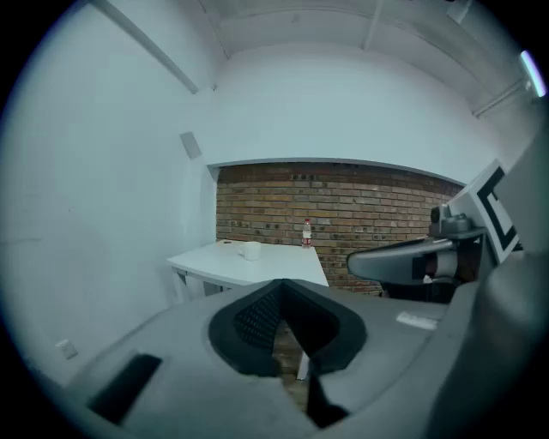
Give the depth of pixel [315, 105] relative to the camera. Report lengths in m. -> 0.779m
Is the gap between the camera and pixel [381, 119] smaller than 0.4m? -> no
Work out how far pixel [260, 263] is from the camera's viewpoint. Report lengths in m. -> 0.645m
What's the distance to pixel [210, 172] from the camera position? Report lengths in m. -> 1.034m
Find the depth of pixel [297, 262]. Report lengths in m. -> 0.665m
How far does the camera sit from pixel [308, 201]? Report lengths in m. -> 0.985m
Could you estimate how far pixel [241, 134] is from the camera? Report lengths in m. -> 0.898m
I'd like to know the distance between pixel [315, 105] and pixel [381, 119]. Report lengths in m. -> 0.536m
